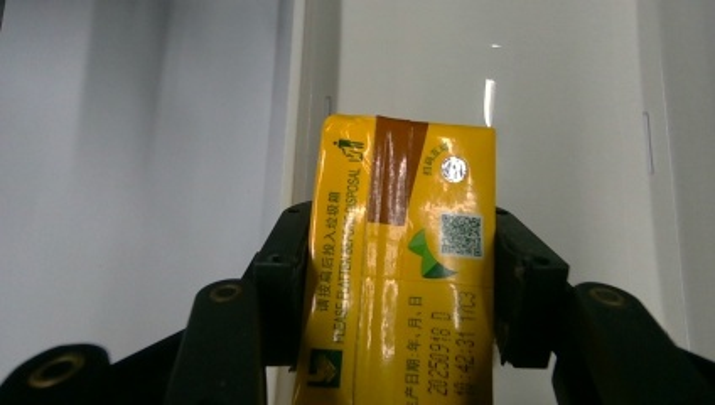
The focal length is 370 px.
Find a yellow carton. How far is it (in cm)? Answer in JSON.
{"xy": [395, 346], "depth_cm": 7.4}
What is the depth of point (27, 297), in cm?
18.1
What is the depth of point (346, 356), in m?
0.07
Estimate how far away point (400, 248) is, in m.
0.08
